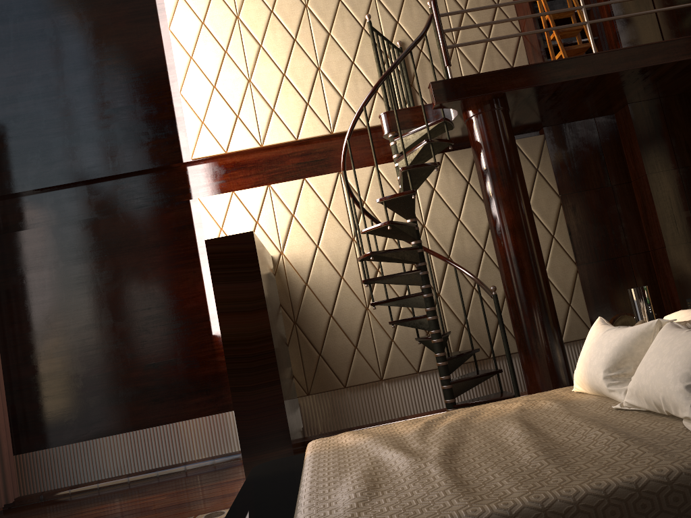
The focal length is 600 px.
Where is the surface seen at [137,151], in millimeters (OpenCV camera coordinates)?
(-1750, -908, 5047)

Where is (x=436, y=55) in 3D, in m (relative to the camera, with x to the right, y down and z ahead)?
(0.79, -1.77, 5.20)

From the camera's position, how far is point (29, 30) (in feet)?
16.9

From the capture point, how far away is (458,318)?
4.94m

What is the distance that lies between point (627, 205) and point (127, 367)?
436 centimetres

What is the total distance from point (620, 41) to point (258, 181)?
3164 millimetres

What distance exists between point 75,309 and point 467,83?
3526 mm

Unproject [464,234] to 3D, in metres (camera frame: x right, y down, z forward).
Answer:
(1.00, -0.21, 5.01)

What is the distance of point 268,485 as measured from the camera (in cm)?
223

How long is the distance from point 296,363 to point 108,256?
1.79 meters

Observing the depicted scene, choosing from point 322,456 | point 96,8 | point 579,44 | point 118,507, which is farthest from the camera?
point 96,8

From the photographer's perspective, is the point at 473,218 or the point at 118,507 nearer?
the point at 118,507

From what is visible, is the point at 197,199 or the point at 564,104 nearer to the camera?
the point at 564,104

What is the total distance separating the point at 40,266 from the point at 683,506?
15.9 feet

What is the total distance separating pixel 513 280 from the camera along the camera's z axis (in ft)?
13.4

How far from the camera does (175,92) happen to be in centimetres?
512

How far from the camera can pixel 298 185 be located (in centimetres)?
502

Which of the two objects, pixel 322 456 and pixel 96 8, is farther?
pixel 96 8

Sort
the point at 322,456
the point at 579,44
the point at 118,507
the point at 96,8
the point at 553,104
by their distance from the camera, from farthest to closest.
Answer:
1. the point at 96,8
2. the point at 579,44
3. the point at 553,104
4. the point at 118,507
5. the point at 322,456

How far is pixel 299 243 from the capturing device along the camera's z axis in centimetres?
496

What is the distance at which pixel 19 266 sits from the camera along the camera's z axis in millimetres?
4899

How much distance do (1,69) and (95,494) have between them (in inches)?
142

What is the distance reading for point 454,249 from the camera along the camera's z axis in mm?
4995
